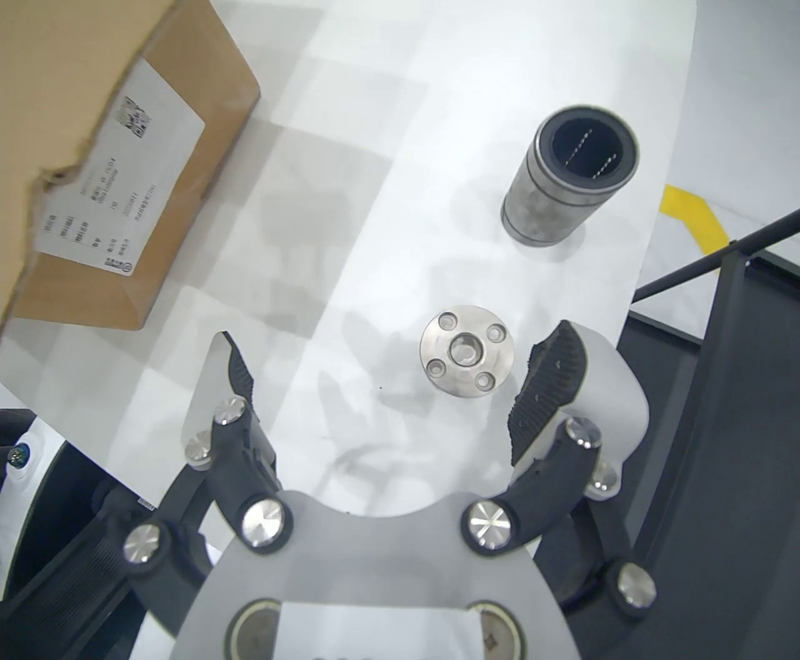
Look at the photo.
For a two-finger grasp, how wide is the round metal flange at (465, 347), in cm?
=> The round metal flange at (465, 347): about 6.0 centimetres.
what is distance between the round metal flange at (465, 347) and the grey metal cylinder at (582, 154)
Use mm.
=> They're about 130 millimetres apart.
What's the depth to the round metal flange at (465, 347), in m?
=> The depth is 0.196 metres.
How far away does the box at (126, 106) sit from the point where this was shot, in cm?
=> Somewhere near 16.3 centimetres.
